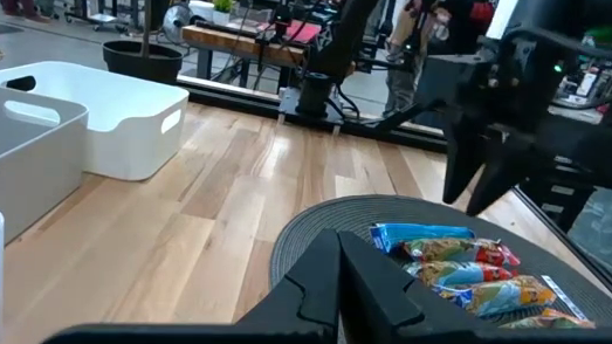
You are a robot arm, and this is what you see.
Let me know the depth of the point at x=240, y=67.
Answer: 2.10 m
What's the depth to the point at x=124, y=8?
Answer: 4.17 m
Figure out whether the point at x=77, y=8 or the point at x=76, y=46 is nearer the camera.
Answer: The point at x=76, y=46
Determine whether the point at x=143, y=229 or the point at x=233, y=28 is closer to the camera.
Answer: The point at x=143, y=229
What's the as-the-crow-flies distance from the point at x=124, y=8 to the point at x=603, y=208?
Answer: 4.66 m
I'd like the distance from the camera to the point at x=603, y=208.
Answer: 2.19 m
